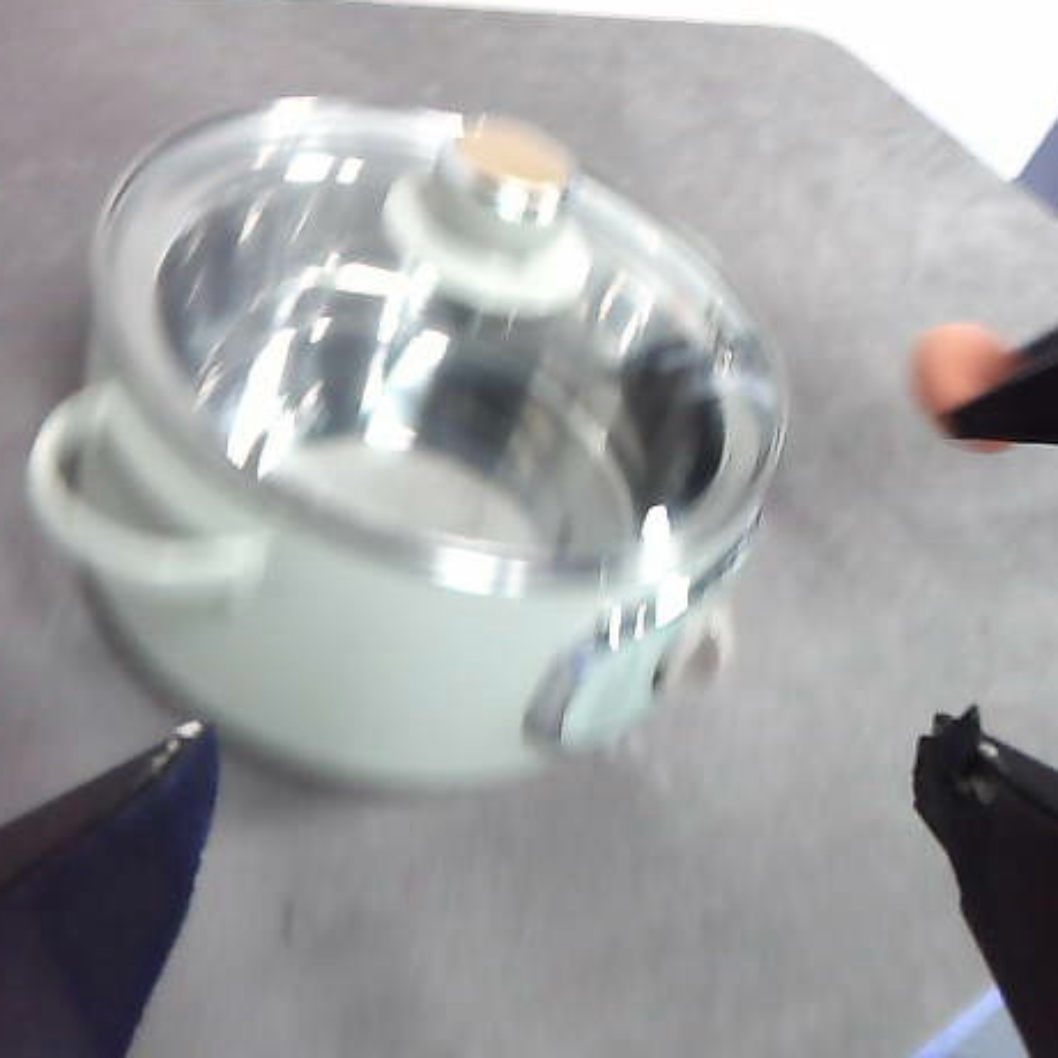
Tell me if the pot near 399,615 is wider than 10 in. No
